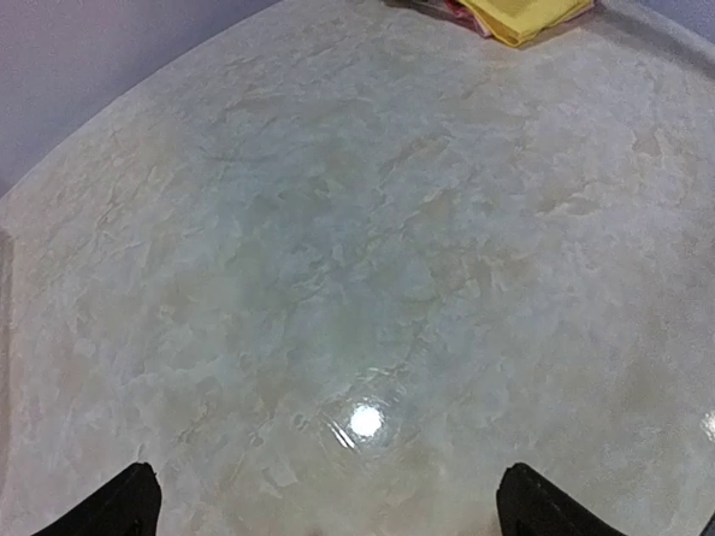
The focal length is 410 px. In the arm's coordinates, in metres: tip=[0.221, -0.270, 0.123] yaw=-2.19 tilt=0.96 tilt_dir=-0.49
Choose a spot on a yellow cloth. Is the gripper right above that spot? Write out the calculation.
Yellow cloth: at (515, 21)
Going straight down, the gripper lands at: (370, 493)
Error right in the image ≈ 0.179 m
Error up in the image ≈ 0.397 m
Image right, in the arm's axes = (cos(yaw), sin(yaw)) = (cos(-2.19), sin(-2.19)) = (-0.580, -0.814)
Image up, in the arm's axes = (-sin(yaw), cos(yaw)) = (0.814, -0.580)
Move = error right * image right + error up * image up = 0.179 * (-0.580, -0.814) + 0.397 * (0.814, -0.580) = (0.219, -0.376) m
Target = tip + move = (0.221, -0.270) + (0.219, -0.376) = (0.440, -0.646) m
Distance to move = sqrt(0.219^2 + (-0.376)^2) = 0.435 m
Lined up (within 0.02 m)? 0.435 >= 0.02, so no
